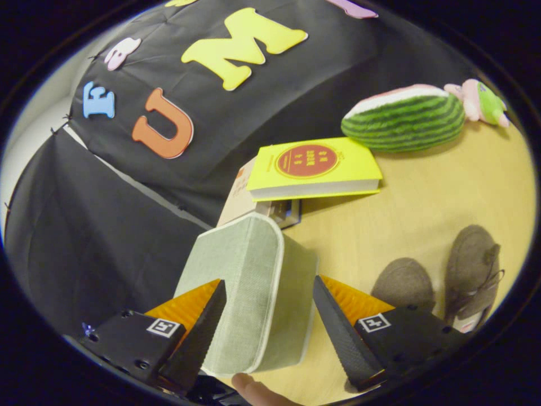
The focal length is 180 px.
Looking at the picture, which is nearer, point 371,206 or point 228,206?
point 371,206

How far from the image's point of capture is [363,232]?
29.3 cm

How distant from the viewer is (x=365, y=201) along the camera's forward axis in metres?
0.332

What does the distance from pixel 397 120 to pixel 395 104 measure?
37mm

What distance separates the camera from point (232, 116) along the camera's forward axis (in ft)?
1.881

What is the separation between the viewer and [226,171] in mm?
761

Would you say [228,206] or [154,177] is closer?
[228,206]

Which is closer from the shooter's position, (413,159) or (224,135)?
(413,159)

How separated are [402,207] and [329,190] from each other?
14.8 centimetres

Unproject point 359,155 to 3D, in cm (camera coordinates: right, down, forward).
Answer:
(19.7, -12.0, 35.7)

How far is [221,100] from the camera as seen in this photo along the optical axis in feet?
1.734

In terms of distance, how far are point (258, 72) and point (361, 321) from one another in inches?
26.58

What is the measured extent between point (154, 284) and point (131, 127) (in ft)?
3.234

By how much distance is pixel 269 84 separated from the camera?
46.8 cm

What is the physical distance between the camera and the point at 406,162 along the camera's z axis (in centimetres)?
29.9

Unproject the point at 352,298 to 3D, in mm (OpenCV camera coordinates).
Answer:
(55, 73, 96)

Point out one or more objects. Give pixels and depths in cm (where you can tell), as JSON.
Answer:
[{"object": "yellow book", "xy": [314, 166], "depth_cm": 36.5}, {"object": "watermelon plush", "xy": [404, 120], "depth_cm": 22.4}, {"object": "pale green fabric storage box", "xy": [249, 287]}]

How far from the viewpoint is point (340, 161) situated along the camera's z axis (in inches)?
14.01
